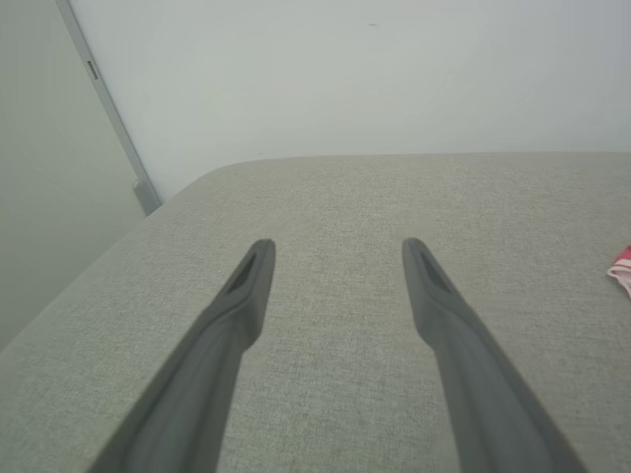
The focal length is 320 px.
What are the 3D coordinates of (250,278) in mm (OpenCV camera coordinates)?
(-17, 11, 90)

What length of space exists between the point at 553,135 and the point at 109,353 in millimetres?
720

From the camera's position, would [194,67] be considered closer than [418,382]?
No

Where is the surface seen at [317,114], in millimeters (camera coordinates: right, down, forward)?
(6, -255, 662)

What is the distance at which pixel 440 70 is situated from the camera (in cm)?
54.2

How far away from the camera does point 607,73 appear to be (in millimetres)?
461

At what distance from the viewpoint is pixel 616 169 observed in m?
0.32

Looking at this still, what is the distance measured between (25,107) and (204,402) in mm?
816

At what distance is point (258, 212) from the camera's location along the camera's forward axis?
376mm

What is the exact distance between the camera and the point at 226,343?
7.6cm

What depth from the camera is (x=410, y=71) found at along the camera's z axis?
55.8 centimetres

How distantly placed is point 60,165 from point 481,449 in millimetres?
877

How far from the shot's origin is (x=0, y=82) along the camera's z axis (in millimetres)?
587

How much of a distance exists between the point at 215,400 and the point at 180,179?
0.91 meters

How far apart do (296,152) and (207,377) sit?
0.70 metres

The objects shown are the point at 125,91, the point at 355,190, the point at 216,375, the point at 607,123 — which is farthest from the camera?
the point at 125,91

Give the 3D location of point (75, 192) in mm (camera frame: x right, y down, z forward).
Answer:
(-522, -97, 738)

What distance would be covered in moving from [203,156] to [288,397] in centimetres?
73.8

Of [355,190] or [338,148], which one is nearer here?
[355,190]

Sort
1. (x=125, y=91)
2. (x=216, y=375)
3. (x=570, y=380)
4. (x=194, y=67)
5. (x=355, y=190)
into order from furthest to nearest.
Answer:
(x=125, y=91)
(x=194, y=67)
(x=355, y=190)
(x=570, y=380)
(x=216, y=375)

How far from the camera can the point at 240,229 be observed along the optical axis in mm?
351

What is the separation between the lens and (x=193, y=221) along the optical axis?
39.3cm

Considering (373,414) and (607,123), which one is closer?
(373,414)
